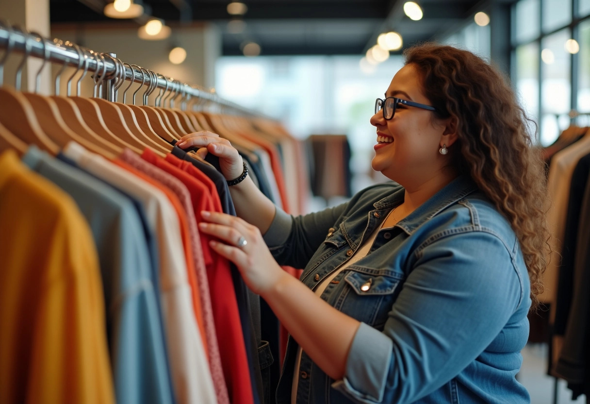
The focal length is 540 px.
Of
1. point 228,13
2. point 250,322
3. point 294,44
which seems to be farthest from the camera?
point 294,44

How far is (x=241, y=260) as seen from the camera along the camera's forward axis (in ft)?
3.92

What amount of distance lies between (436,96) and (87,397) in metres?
1.17

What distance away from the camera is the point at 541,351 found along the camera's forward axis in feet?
16.0

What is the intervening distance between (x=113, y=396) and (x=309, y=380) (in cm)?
74

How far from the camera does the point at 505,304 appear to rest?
1280 mm

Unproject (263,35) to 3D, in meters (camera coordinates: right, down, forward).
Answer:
(-0.72, -3.81, 12.30)

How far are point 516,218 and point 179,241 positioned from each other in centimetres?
91

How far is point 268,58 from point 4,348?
13.4m

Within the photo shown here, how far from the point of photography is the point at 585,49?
5895 mm

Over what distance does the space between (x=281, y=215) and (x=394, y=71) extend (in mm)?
12311

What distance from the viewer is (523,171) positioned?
1535 mm

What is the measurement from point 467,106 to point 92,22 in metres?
9.75

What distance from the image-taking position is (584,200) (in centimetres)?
251

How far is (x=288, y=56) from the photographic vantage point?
1341cm

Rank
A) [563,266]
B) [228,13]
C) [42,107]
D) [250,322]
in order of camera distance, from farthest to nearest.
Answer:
1. [228,13]
2. [563,266]
3. [250,322]
4. [42,107]

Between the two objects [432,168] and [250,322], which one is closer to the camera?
[250,322]

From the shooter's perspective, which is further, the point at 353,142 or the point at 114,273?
the point at 353,142

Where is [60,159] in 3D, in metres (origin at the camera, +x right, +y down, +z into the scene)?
(-0.43, -0.08, 0.97)

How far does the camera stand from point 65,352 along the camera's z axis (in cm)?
80

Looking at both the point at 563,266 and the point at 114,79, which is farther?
the point at 563,266

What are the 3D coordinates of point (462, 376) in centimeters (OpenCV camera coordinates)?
(43, 45, 139)

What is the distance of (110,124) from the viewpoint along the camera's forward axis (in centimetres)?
133
